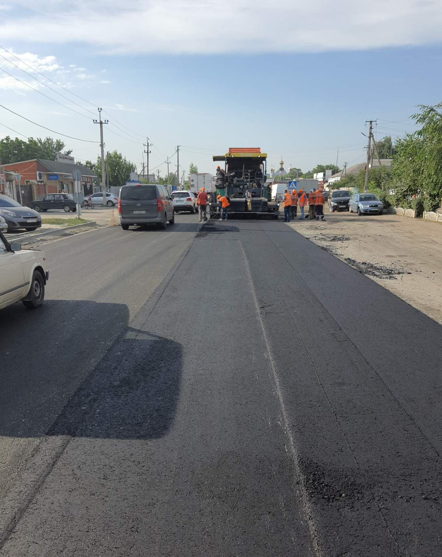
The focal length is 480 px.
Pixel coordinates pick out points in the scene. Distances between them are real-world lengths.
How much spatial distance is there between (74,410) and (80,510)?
1.31 metres

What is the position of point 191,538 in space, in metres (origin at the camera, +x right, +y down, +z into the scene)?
(-0.16, 1.39, 2.56)

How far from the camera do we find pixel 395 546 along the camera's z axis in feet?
8.32

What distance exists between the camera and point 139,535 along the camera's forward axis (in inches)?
102

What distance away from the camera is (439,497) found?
293 centimetres

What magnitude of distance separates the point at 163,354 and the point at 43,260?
3.35 metres

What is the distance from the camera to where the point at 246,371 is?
4.85 m

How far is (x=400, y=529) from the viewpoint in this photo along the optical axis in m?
2.65

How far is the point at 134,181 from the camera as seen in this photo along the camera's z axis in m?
51.6

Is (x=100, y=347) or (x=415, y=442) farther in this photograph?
(x=100, y=347)

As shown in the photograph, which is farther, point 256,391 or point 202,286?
point 202,286

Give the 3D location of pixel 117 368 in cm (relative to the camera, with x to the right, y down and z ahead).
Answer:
(-106, 93, 491)

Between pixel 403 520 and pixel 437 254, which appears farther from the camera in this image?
pixel 437 254

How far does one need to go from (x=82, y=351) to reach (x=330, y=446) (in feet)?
10.1

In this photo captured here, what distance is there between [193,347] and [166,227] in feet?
50.7

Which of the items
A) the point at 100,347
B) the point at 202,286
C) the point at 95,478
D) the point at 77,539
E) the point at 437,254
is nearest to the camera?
the point at 77,539

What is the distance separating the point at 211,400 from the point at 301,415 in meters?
0.81

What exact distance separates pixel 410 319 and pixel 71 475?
5246 millimetres

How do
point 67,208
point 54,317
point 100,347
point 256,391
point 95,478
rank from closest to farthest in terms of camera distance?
point 95,478 → point 256,391 → point 100,347 → point 54,317 → point 67,208

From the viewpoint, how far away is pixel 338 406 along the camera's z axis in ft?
13.5

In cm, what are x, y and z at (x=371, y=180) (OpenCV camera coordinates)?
(1595, -1038, 5050)

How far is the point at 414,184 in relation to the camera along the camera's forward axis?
27.8 m

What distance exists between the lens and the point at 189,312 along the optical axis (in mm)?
7047
